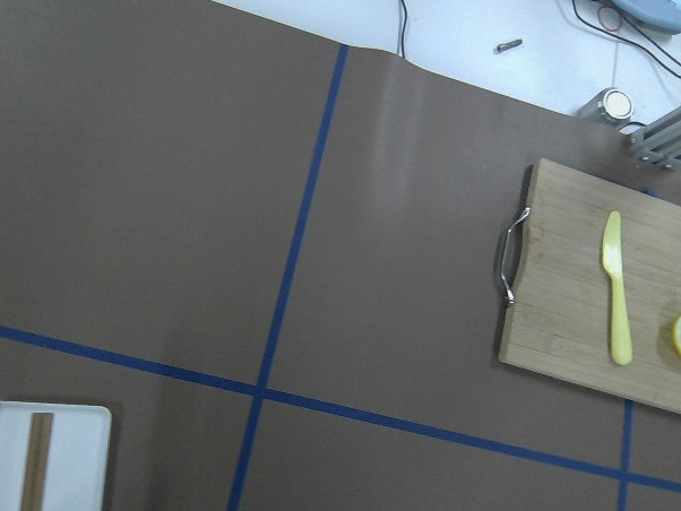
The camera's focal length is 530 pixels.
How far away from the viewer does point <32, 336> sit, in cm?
around 49.1cm
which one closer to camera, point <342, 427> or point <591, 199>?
point <342, 427>
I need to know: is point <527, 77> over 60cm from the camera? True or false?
true
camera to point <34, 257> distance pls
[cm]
around 50.5cm
